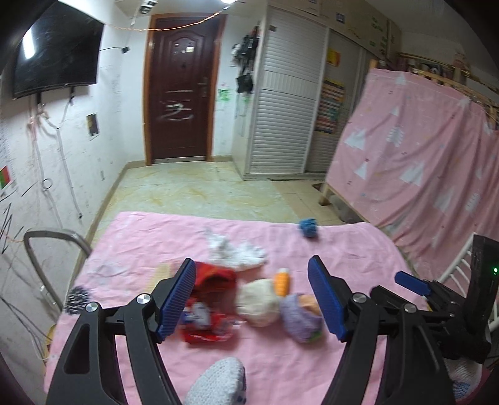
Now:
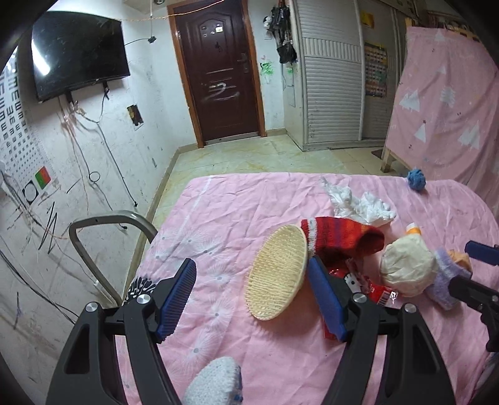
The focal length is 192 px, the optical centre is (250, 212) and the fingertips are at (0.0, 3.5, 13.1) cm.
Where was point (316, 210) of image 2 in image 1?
[201, 251]
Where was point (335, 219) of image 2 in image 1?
[196, 263]
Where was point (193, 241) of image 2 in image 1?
[113, 265]
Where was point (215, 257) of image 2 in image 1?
[124, 278]
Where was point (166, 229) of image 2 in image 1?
[95, 253]
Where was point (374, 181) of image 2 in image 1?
[264, 228]
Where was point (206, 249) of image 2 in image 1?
[119, 271]
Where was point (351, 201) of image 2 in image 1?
[223, 248]
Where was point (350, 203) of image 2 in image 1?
[222, 250]
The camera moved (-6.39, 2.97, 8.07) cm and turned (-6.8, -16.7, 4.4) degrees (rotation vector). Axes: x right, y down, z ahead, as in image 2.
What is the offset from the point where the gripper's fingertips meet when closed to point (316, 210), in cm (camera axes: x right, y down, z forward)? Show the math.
Match in image 1: (201, 251)
Lens distortion: too large to triangulate
Depth ≈ 21.5 cm
Right of the camera ≈ 7.7 cm
Down from the camera ≈ -0.2 cm
Offset = (right, down, depth) - fingertips = (7.7, -0.2, 21.5) - (0.0, 3.5, 13.1) = (7.7, -3.7, 8.4) cm
Between the fingers? no
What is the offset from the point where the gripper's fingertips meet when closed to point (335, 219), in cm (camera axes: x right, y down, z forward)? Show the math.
Match in image 1: (196, 263)
Lens distortion: too large to triangulate
Depth ≈ 14.4 cm
Right of the camera ≈ 6.9 cm
Down from the camera ≈ 0.6 cm
Offset = (right, down, depth) - fingertips = (6.9, 0.6, 14.4) - (0.0, 3.5, 13.1) = (6.9, -2.9, 1.3) cm
Between the fingers? no
